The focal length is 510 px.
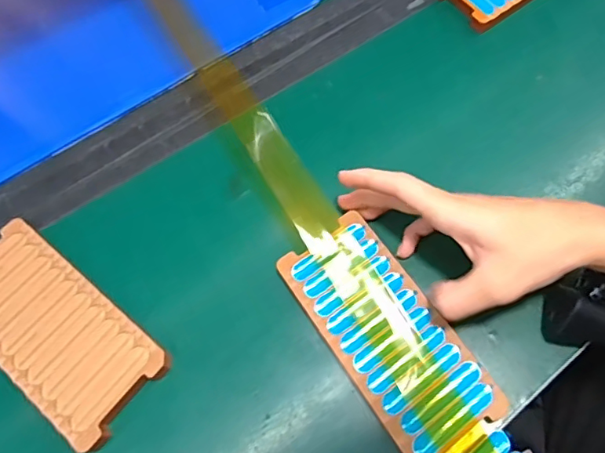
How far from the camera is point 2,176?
0.481 m

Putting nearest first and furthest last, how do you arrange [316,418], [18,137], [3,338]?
[316,418]
[3,338]
[18,137]

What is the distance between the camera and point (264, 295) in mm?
404

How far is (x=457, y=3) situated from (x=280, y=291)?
0.328 metres

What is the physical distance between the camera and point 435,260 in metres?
0.386

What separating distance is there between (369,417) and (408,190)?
6.07 inches

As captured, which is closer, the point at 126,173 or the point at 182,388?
the point at 182,388

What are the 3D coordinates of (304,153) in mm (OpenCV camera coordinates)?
(5, -64, 438)

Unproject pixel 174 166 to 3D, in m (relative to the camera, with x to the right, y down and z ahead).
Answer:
(-0.106, -0.054, 0.456)

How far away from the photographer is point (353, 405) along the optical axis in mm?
361

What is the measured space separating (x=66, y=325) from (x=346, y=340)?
0.202 meters

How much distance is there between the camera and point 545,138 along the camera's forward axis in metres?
0.417

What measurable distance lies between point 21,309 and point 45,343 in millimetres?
34

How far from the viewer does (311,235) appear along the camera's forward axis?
1.186ft

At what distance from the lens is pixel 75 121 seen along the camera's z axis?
1.652ft

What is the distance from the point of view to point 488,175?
16.39 inches

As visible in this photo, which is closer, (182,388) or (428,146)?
(182,388)

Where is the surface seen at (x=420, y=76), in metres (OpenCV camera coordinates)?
(0.114, -0.145, 0.466)

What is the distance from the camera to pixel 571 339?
345 millimetres

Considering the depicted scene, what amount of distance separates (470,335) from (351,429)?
0.103 m

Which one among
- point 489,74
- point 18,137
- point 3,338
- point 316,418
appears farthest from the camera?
point 18,137

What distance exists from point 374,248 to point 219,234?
0.128 m

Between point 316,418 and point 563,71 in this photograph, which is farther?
point 563,71
